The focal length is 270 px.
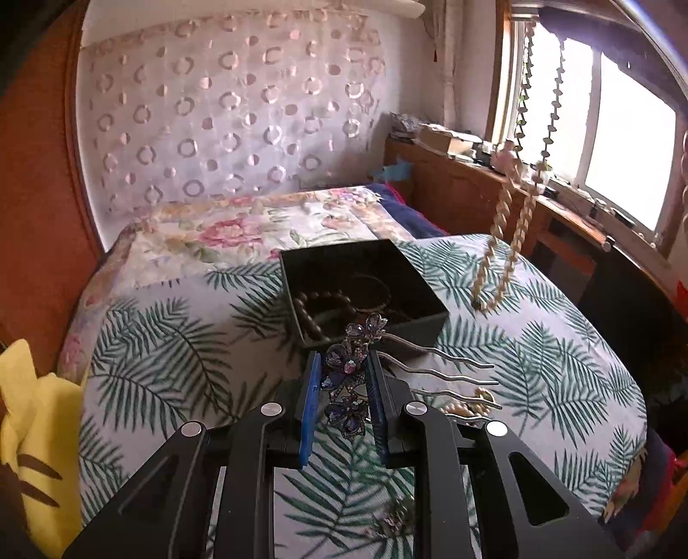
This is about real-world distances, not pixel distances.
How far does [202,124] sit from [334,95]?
0.994 m

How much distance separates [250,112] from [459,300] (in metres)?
1.914

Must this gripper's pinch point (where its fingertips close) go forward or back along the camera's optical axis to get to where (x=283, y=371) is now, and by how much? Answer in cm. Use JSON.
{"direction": "forward", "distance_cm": 9.5}

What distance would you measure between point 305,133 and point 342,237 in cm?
127.6

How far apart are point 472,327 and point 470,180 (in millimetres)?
1453

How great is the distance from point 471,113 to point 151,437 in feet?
7.792

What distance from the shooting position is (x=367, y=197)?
1338mm

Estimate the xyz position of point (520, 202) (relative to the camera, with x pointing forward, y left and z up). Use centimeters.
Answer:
(110.1, -92.7, 47.3)

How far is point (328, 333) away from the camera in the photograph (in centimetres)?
25.0

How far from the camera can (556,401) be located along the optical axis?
0.199 m

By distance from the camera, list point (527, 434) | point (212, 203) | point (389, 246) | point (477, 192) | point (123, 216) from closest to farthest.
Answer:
1. point (527, 434)
2. point (389, 246)
3. point (212, 203)
4. point (477, 192)
5. point (123, 216)

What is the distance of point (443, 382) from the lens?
22.5 cm

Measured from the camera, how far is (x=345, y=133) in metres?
1.829

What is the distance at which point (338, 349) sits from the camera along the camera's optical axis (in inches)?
5.04

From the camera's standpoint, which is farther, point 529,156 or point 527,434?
point 529,156

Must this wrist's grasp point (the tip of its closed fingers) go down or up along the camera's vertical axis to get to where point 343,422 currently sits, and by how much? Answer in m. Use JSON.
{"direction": "down", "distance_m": 0.024}

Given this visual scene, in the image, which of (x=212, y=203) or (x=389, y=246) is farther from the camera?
(x=212, y=203)

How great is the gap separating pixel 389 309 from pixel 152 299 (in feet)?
0.976

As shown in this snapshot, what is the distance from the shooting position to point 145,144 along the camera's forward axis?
125.2 cm

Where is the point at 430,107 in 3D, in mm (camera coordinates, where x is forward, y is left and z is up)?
(1747, -729, 1567)

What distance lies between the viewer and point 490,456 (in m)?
0.053

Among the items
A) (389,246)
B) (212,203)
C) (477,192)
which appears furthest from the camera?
(477,192)

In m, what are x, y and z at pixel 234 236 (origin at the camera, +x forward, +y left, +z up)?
(0.957, 0.427, 0.219)

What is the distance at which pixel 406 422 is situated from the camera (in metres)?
0.073

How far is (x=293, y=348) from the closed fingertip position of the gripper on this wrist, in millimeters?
125

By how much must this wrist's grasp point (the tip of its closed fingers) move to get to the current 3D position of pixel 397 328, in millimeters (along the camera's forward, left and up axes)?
(69, -41, 7)

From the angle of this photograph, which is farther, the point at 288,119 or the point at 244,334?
the point at 288,119
